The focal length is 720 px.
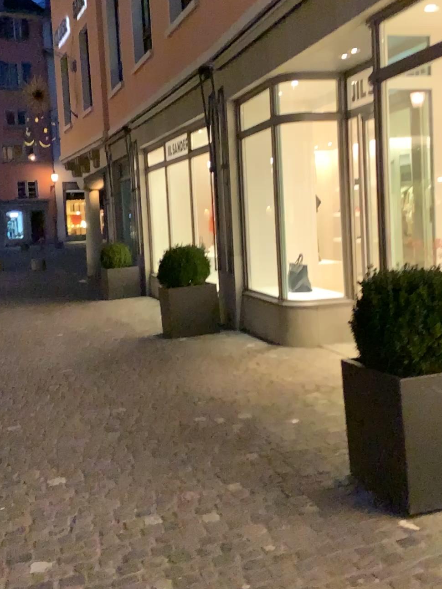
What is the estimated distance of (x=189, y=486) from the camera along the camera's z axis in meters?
3.69

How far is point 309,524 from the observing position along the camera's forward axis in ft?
10.3

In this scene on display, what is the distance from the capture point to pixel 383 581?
2602 millimetres

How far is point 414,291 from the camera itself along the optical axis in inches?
127

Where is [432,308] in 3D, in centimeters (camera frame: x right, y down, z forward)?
(93, 6, 320)

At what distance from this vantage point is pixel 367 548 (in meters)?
2.88

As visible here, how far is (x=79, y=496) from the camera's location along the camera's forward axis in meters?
3.68

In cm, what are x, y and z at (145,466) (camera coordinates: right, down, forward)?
(-42, 94, 404)

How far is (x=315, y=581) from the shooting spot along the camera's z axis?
2.66m

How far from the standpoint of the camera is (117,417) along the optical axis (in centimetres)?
503

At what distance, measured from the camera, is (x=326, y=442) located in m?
4.14

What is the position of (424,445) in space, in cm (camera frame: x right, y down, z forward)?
(87, 64, 313)
